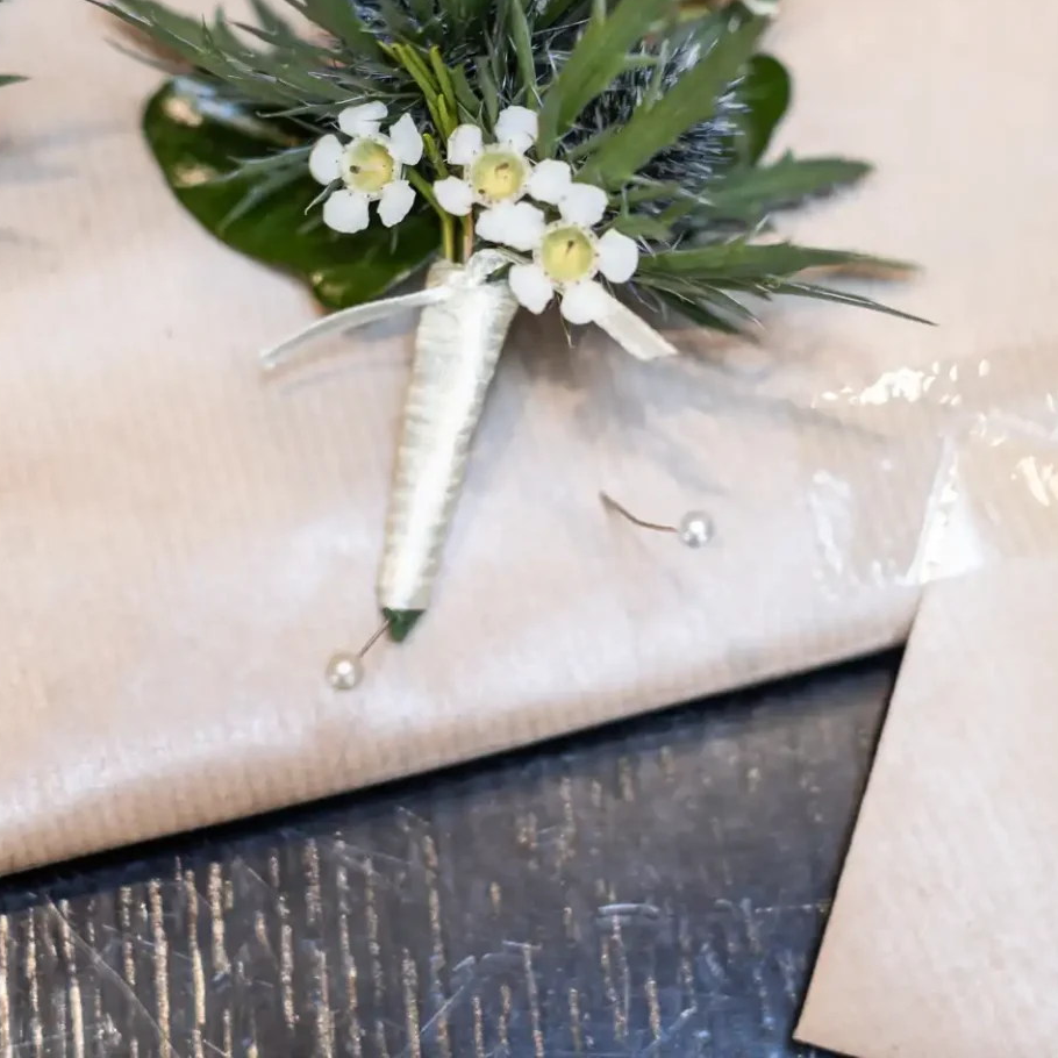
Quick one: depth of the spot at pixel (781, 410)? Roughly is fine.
24 centimeters

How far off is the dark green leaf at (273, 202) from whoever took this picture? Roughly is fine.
24 centimeters

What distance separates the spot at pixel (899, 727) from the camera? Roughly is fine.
24 centimeters

